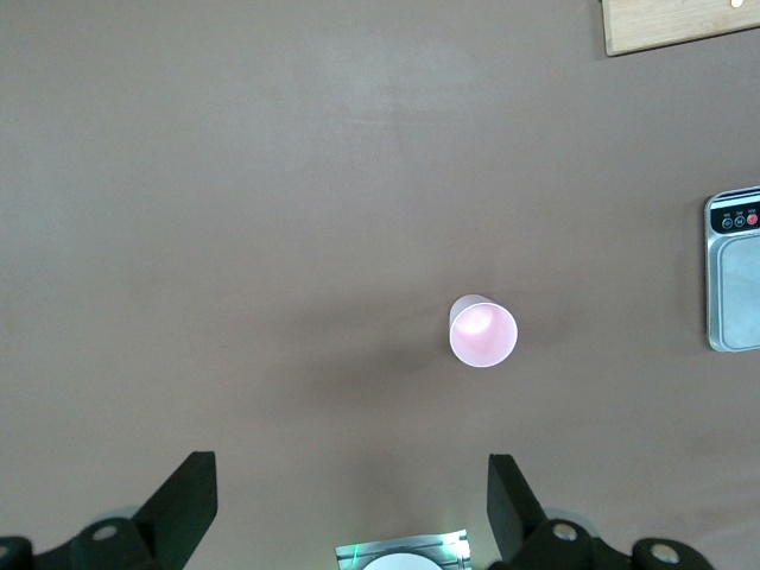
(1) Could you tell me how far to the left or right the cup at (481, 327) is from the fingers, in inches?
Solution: 5.2 in right
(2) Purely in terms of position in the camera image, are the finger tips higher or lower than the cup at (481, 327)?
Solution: lower
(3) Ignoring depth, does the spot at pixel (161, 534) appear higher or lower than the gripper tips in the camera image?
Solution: lower
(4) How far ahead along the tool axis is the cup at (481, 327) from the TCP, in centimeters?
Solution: 41.6 cm
